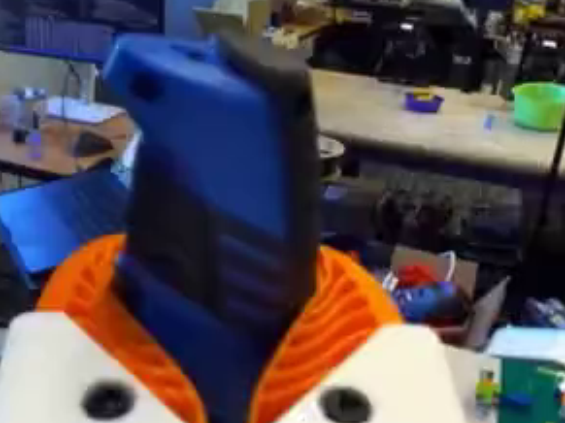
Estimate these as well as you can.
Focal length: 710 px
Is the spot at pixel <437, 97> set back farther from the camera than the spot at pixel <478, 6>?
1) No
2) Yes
1
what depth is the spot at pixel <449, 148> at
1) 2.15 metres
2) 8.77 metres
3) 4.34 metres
1
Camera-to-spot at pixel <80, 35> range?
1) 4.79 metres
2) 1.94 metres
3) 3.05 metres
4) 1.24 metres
2
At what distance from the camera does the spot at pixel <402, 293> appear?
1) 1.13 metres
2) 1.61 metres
1
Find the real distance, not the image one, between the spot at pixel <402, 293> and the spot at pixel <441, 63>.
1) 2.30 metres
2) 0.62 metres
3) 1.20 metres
1
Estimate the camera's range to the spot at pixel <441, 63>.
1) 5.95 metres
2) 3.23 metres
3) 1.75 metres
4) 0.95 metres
2
